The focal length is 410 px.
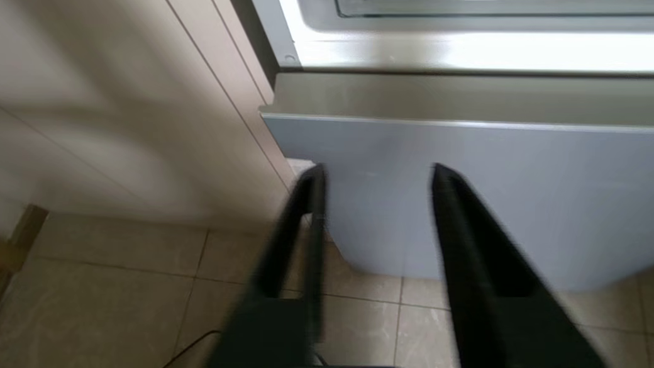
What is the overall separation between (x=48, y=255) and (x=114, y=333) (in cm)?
41.5

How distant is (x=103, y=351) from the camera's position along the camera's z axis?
1.24 metres

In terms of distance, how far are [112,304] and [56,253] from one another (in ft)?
1.05

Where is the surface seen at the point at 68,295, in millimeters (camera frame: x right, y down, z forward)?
(-833, 359, 1348)

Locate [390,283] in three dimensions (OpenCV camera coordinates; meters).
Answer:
(0.174, 0.276, 1.133)

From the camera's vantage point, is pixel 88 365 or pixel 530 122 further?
pixel 88 365

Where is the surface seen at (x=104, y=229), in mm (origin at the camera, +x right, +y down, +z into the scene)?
(-748, 155, 1405)

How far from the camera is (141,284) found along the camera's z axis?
50.72 inches

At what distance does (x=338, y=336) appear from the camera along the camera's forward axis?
1.12 meters

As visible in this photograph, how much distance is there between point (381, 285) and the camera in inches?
44.82

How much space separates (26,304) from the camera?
1.38 meters

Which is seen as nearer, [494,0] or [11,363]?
[494,0]

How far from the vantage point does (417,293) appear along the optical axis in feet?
3.63

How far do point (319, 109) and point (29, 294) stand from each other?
56.44 inches

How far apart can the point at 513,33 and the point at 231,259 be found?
3.408ft

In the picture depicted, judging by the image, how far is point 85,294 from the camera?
133.2 centimetres

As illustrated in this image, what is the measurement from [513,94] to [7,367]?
5.349 ft

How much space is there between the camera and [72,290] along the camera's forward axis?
4.435 ft

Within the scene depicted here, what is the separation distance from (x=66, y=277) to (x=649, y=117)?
1.57 m

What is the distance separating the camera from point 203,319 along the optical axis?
1191 mm
